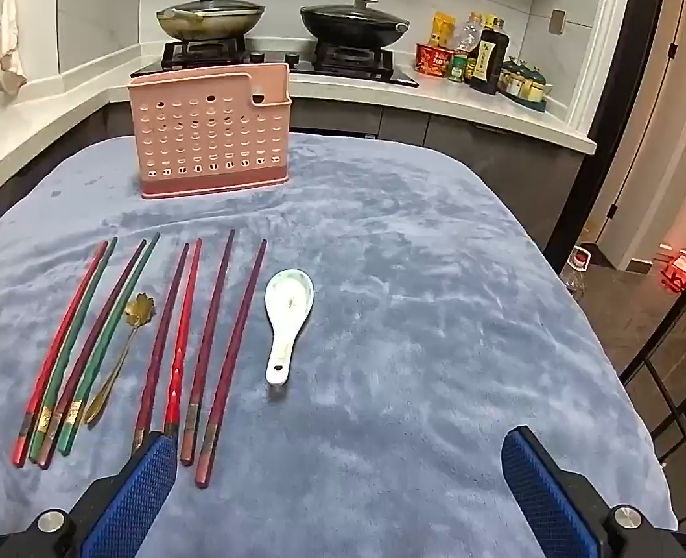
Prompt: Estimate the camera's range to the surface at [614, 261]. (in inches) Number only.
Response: 84.4

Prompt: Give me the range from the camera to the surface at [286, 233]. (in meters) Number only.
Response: 0.392

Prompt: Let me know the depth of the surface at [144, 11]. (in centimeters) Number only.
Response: 111.1

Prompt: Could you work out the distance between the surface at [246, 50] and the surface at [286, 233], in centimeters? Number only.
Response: 117.7

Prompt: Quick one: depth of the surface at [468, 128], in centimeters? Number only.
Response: 96.5

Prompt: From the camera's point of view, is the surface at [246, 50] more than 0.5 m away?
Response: yes

